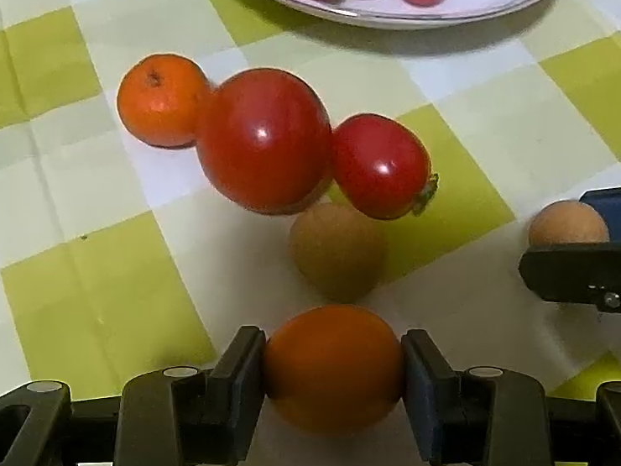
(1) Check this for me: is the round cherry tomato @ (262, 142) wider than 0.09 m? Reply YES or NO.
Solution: NO
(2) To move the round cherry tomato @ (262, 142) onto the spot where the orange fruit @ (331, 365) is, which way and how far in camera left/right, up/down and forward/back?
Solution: 0.020 m right, 0.053 m down, 0.045 m back
